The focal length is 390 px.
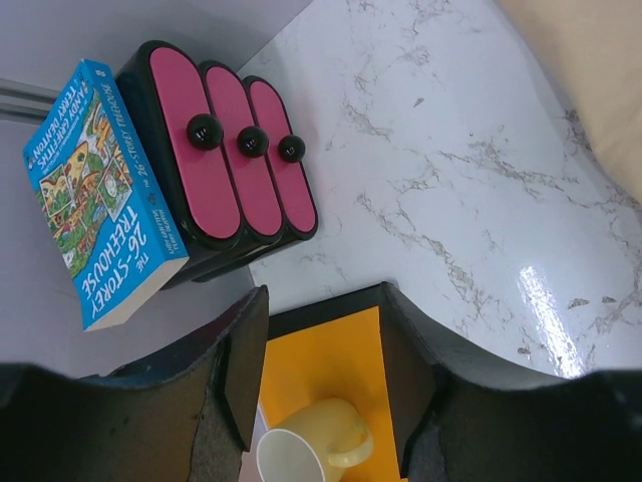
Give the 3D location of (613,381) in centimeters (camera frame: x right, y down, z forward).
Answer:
(2.4, 1.2, 3.3)

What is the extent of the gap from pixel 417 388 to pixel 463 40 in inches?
14.13

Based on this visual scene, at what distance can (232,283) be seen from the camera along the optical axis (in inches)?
21.81

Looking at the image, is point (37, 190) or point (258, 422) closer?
point (37, 190)

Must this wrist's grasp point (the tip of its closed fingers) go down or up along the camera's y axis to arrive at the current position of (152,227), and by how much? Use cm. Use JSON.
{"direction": "up", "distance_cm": 3.0}

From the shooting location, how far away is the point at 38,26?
35.2 centimetres

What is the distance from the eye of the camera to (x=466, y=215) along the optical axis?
364 millimetres

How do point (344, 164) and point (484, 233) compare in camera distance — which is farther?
point (344, 164)

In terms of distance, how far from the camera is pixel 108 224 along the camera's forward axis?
12.68 inches

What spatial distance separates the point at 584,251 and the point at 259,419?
16.56 inches

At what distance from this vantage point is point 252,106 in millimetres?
421

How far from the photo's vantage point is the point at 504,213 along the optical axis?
346 millimetres

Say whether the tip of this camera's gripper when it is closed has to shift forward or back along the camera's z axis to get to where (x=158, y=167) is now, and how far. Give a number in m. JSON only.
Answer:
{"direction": "forward", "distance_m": 0.168}

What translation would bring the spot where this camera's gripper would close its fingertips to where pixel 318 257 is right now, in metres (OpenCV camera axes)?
(-0.008, -0.001, 0.313)

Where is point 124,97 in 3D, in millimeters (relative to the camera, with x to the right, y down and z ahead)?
(-176, -126, 339)

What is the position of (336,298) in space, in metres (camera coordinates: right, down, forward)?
(0.011, 0.063, 0.441)

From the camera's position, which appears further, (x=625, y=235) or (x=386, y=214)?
(x=386, y=214)

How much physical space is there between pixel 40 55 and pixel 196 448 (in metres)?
0.465

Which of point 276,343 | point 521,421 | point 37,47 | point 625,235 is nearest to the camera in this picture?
point 521,421

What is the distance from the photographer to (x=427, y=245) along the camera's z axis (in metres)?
0.388

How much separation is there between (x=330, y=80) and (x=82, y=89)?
24.1cm

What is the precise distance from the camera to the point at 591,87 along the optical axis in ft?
0.981

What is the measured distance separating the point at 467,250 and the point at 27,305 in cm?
41.7

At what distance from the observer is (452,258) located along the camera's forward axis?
1.228 feet

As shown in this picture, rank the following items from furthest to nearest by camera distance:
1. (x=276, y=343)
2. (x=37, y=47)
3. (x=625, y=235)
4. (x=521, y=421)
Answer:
(x=276, y=343), (x=37, y=47), (x=625, y=235), (x=521, y=421)

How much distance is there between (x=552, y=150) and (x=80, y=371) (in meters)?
0.476

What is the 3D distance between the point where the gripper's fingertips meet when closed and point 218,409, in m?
0.074
